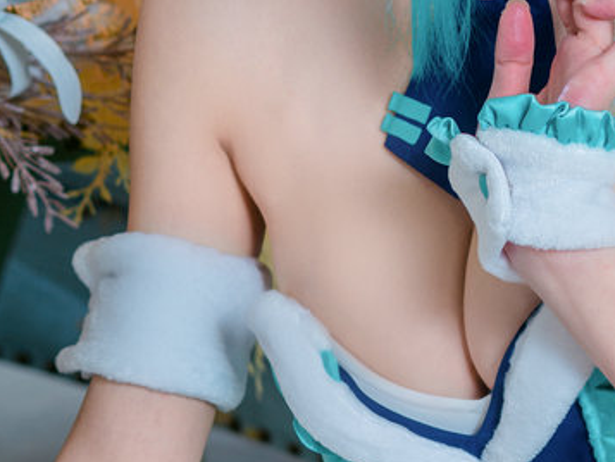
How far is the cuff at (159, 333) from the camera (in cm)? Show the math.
Edges: (72, 262), (254, 307)
Actual size ≈ 9.0 cm
Size in pixels = √((254 − 72)² + (307 − 262)²) = 187 px
Focal length ≈ 3550 px
Distance = focal length × actual size / size in pixels = 3550 × 9.0 / 187 = 170.9 cm
